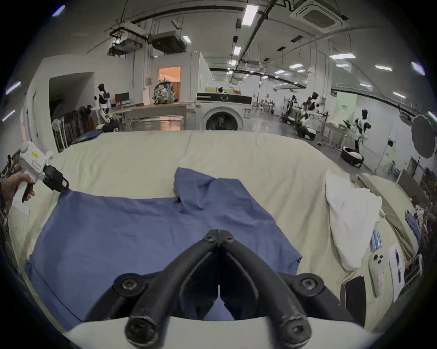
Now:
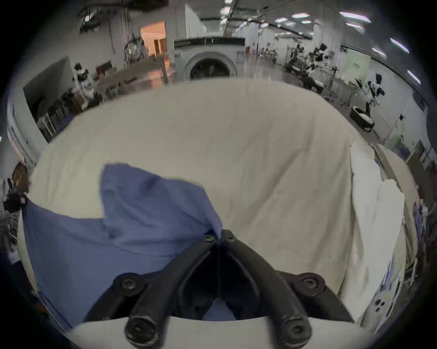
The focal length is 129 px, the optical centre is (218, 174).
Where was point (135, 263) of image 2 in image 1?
[193, 233]
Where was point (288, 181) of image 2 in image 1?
[283, 188]
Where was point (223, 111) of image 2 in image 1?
[243, 154]
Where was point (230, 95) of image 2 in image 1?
[245, 145]
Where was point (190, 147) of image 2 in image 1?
[229, 170]
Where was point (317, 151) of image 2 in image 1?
[300, 176]
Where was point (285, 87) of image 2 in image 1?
[282, 138]
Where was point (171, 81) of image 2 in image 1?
[190, 126]
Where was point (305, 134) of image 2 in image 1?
[292, 168]
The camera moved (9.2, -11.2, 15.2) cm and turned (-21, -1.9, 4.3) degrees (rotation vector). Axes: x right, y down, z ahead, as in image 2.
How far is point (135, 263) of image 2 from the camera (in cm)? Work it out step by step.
Same point in image 1: (193, 233)
Lens distortion: too large to triangulate
Estimated depth ≈ 14.6 cm
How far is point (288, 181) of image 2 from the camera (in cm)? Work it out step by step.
Same point in image 1: (283, 188)
Lens distortion: too large to triangulate
Estimated depth ≈ 18.4 cm
